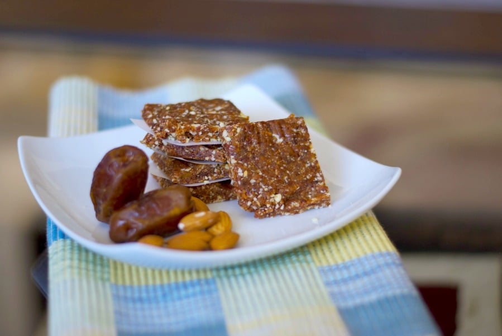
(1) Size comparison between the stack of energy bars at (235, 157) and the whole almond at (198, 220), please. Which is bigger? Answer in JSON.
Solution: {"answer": "stack of energy bars"}
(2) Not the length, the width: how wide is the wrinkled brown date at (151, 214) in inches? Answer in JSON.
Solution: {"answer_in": 0.9}
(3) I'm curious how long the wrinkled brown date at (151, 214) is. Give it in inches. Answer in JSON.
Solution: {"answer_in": 1.7}
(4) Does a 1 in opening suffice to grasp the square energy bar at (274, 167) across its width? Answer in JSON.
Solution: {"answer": false}
